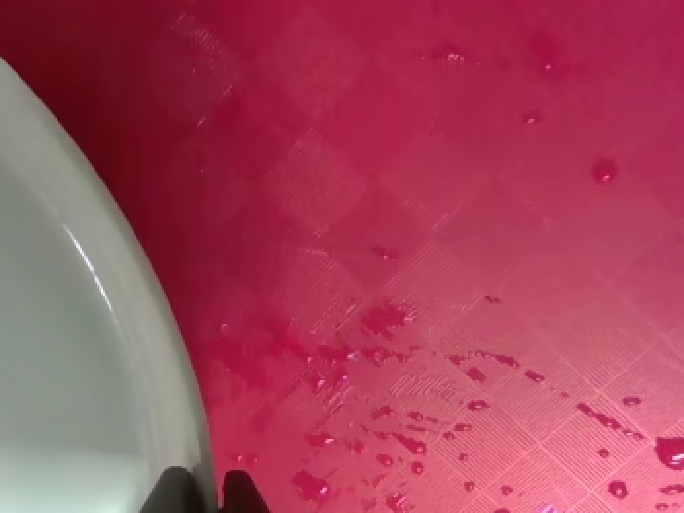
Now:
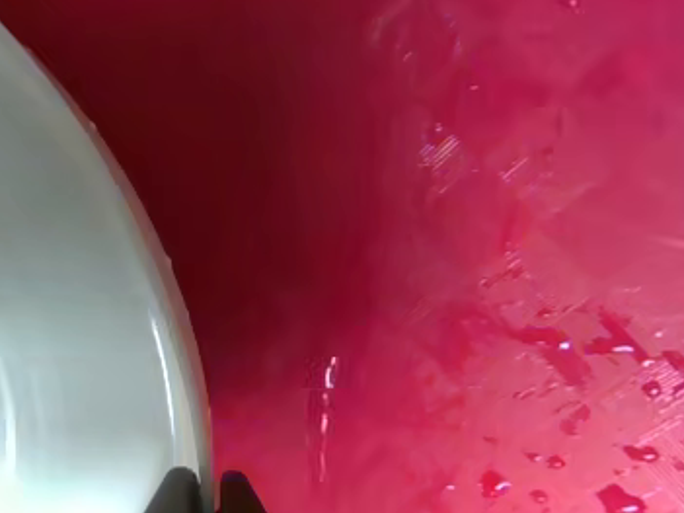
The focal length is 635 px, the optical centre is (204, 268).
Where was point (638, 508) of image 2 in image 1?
[327, 488]
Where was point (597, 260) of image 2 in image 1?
[255, 273]
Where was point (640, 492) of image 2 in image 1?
[323, 474]
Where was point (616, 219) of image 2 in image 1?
[263, 235]
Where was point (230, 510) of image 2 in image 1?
on the gripper
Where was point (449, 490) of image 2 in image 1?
hidden
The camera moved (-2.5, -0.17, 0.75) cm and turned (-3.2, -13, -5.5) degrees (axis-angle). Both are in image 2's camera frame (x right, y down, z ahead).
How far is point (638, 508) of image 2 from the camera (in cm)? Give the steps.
In image 1: (327, 488)
Lens distortion: small
Corrected for the turn = (327, 488) rotated by (3.2, 13, 5.5) degrees = (460, 481)
Parallax in x = 460 - 638 = -178 px
Pixels from centre = 460 - 204 = 256 px
Depth = (focal length * move right - pixels from centre * move ahead) / parallax = (635 * (-2.5) - 256 * 0.75) / (-178) = (-1587.5 - 192) / (-178) = -1779.5 / (-178) = 10.0 cm
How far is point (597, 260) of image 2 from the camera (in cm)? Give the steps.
In image 1: (255, 273)
Lens distortion: small
Corrected for the turn = (255, 273) rotated by (3.2, 13, 5.5) degrees = (406, 249)
Parallax in x = 406 - 597 = -191 px
Pixels from centre = 406 - 204 = 202 px
Depth = (focal length * move right - pixels from centre * move ahead) / parallax = (635 * (-2.5) - 202 * 0.75) / (-191) = (-1587.5 - 151.5) / (-191) = -1739 / (-191) = 9.1 cm
